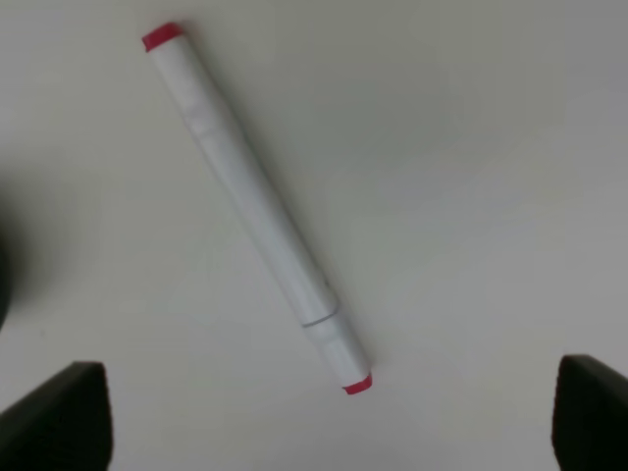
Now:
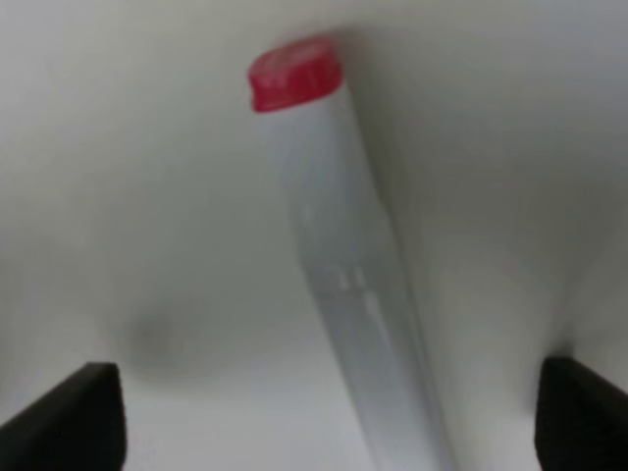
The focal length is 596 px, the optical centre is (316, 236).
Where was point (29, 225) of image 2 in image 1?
[32, 156]
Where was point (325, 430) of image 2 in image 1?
[231, 266]
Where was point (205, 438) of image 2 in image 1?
[160, 292]
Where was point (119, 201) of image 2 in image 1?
[77, 129]
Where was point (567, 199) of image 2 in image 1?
[303, 71]
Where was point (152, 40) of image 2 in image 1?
[77, 34]
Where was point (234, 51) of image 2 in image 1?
[116, 30]
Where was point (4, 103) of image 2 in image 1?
[12, 85]
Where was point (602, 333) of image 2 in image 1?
[359, 150]
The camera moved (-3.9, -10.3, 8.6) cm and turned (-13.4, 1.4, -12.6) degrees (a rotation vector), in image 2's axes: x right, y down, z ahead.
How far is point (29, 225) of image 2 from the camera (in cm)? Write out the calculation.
In image 1: (32, 156)
Lens distortion: small
With the camera's turn undone = (32, 156) rotated by (13.4, -1.4, 12.6) degrees = (34, -63)
Shift in y = -63 - 225 = -288 px
Pixels from centre = -63 - 236 = -299 px
Depth = (focal length * move down - pixels from centre * move ahead) / shift = (596 * (-10.3) - (-299) * 8.6) / (-288) = (-6138.8 - (-2571.4)) / (-288) = -3567.4 / (-288) = 12.4 cm
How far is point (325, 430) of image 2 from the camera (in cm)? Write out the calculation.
In image 1: (231, 266)
Lens distortion: small
With the camera's turn undone = (231, 266) rotated by (13.4, -1.4, 12.6) degrees = (225, 105)
Shift in y = 105 - 430 = -325 px
Pixels from centre = 105 - 236 = -131 px
Depth = (focal length * move down - pixels from centre * move ahead) / shift = (596 * (-10.3) - (-131) * 8.6) / (-325) = (-6138.8 - (-1126.6)) / (-325) = -5012.2 / (-325) = 15.4 cm
